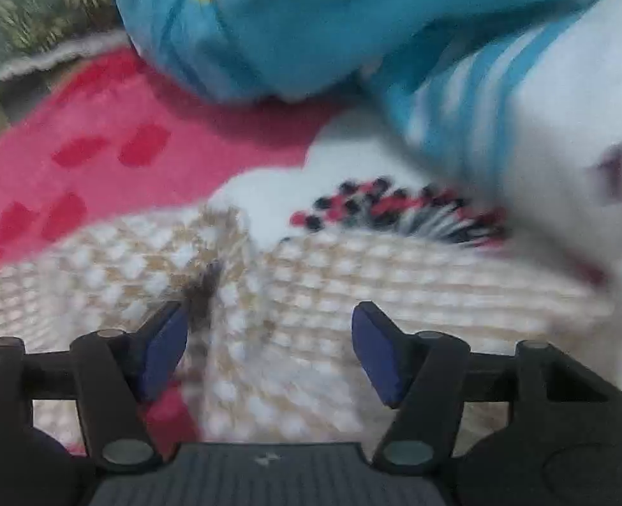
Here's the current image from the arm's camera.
**Question:** depth check: the point at 396,354 beyond the point at 524,467?
A: No
B: Yes
**Answer:** B: Yes

**Question:** Do you think the point at 88,423 or the point at 140,370 is closer to the camera?
A: the point at 88,423
B: the point at 140,370
**Answer:** A: the point at 88,423

**Question:** Tell me the distance from the camera to the point at 409,356.
A: 19.9 cm
B: 9.9 cm
**Answer:** B: 9.9 cm

**Question:** how far away is the point at 429,342 from the camera in this shot
A: 20.1 cm
B: 9.8 cm
C: 14.0 cm
**Answer:** B: 9.8 cm

**Question:** Depth to the point at 455,361, please.
A: 18.3 cm
B: 38.1 cm
C: 79.3 cm
D: 8.8 cm
**Answer:** D: 8.8 cm

**Question:** What's the as-the-crow-flies distance from the point at 524,467 to the point at 140,370?
A: 12.5 cm
B: 7.2 cm
**Answer:** B: 7.2 cm

